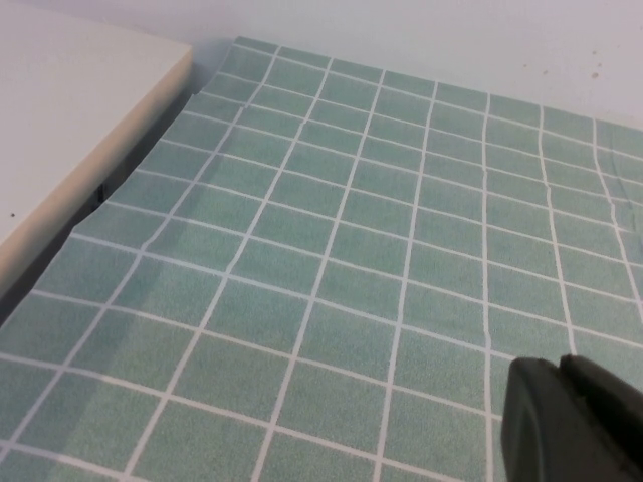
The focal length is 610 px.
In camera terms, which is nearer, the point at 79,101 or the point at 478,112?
the point at 79,101

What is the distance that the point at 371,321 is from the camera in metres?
0.288

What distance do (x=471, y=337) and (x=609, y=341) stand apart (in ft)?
0.241

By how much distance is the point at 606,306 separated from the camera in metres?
0.326

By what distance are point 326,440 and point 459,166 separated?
0.745 ft

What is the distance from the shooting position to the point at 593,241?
366 mm

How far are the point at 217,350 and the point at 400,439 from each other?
0.084 metres

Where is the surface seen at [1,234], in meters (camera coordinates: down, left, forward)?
(-0.006, 0.153, 0.293)

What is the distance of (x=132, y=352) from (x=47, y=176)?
133 millimetres

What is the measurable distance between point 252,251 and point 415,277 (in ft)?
0.279

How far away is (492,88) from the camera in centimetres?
47.7

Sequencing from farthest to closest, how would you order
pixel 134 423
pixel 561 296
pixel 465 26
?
pixel 465 26
pixel 561 296
pixel 134 423

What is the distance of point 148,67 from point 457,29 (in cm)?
22.8

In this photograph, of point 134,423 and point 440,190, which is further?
point 440,190

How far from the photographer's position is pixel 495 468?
0.797ft

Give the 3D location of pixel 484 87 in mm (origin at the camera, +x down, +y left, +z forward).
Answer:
(-124, -125, 479)

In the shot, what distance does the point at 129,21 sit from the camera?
0.491 meters

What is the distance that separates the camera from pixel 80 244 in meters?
0.296

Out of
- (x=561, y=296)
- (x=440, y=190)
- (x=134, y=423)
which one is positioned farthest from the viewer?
(x=440, y=190)

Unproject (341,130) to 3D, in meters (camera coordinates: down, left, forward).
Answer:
(-0.079, -0.011, 0.414)

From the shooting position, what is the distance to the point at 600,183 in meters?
0.415

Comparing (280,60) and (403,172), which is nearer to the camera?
(403,172)

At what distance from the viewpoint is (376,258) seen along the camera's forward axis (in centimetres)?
32.3
